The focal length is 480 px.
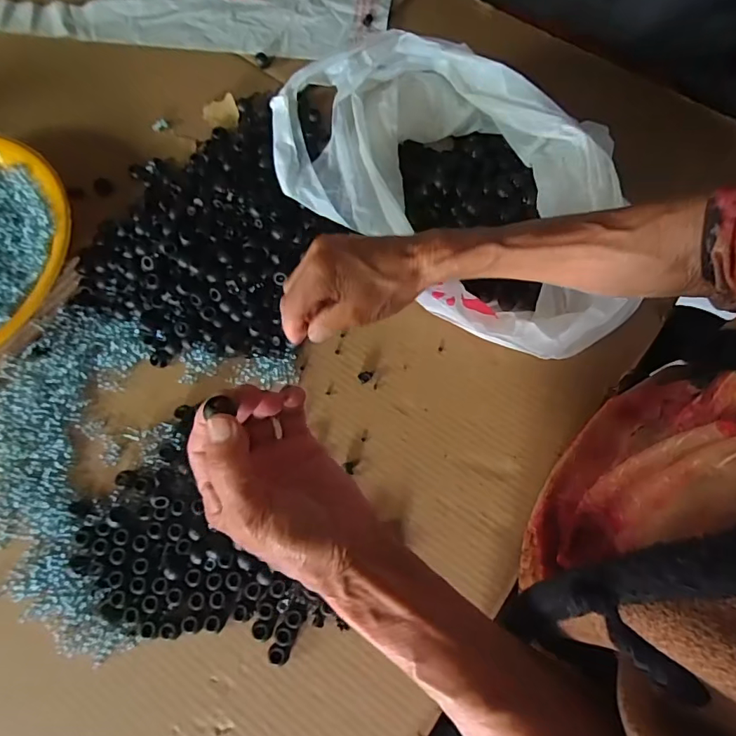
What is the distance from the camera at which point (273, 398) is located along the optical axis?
27.7cm

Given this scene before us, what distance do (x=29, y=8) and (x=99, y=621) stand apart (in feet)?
2.101

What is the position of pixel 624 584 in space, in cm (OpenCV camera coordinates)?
(11.1, 9.3, 20.0)

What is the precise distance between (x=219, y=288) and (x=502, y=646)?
343mm

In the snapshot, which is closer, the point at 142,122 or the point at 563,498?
the point at 563,498

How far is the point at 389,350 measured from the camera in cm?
42.9

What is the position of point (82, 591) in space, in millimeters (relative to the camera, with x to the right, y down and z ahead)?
(-210, 166, 386)

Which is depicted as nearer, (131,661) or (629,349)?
(131,661)

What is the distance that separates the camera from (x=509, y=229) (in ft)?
1.093

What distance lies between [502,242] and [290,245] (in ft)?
0.675

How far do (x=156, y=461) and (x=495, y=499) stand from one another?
0.274m

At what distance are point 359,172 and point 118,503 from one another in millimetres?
338

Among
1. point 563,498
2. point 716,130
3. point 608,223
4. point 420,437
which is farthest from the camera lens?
point 716,130

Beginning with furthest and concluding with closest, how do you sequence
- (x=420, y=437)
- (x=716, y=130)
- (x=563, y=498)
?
(x=716, y=130) → (x=420, y=437) → (x=563, y=498)

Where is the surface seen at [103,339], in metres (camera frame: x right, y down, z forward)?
(-0.229, -0.025, 0.450)

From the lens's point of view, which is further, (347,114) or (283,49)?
(283,49)

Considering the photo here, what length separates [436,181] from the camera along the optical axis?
0.424m

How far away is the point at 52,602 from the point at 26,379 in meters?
0.183

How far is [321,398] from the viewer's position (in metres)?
0.423

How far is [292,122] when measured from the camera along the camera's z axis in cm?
42.6

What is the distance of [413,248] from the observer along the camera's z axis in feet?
1.061

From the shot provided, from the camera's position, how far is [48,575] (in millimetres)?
394

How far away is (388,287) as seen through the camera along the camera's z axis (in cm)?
32.4
